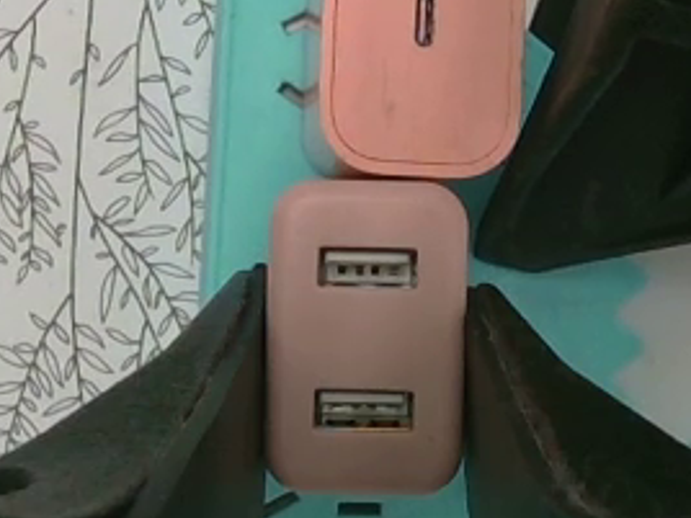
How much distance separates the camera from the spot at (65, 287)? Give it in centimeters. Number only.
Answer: 19.7
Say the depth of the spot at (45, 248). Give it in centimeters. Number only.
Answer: 19.5
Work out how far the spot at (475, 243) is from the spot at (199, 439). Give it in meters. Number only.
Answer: 0.093
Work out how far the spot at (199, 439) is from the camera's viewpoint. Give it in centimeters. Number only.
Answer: 8.9
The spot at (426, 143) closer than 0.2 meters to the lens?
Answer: yep
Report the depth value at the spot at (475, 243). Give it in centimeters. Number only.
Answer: 17.3
